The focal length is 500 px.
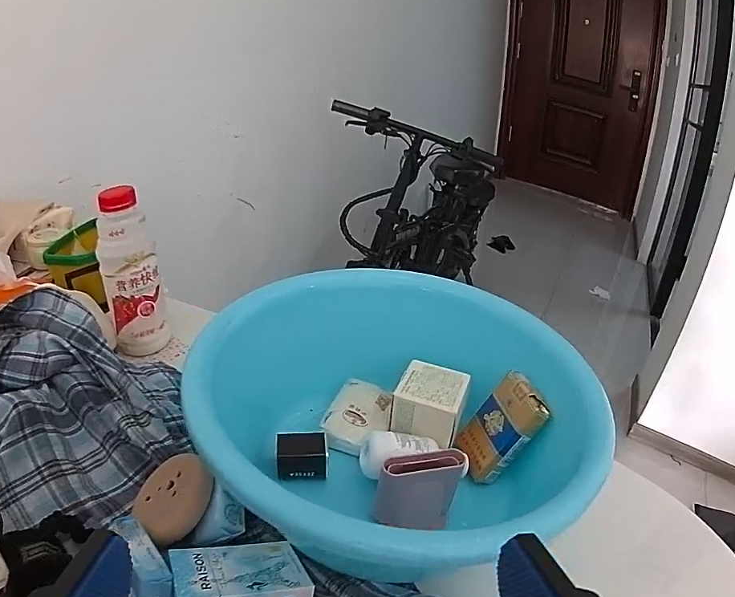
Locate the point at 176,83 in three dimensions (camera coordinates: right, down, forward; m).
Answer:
(-0.413, -0.517, 1.007)

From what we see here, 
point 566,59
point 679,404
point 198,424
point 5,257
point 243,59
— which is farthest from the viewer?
point 566,59

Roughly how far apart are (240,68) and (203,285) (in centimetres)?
60.3

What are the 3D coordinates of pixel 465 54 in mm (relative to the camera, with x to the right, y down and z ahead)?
(627, -1525, 2741)

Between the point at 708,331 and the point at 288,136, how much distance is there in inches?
55.25

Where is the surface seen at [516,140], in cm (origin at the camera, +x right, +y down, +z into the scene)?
(125.0, -135.6, 387.7)

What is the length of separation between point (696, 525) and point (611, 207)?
3882mm

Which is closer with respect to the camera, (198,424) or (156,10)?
(198,424)

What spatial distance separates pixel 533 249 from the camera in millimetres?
2827

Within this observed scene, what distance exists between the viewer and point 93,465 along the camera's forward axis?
14.40 inches

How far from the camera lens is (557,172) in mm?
3820

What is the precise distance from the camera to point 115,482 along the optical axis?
0.36 m

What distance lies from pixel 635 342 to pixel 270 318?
213.3cm

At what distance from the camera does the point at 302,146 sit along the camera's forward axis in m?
1.54

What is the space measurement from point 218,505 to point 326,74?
152.2 centimetres

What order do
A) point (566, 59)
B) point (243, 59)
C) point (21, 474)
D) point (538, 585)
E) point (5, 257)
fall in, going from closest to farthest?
point (538, 585) < point (21, 474) < point (5, 257) < point (243, 59) < point (566, 59)

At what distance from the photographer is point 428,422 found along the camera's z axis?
1.311 feet

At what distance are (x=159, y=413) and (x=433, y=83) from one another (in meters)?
2.41

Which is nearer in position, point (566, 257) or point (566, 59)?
point (566, 257)

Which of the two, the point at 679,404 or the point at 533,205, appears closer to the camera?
the point at 679,404

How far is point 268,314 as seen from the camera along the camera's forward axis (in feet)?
1.34

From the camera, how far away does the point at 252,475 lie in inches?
9.31

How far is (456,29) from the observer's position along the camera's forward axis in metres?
2.49
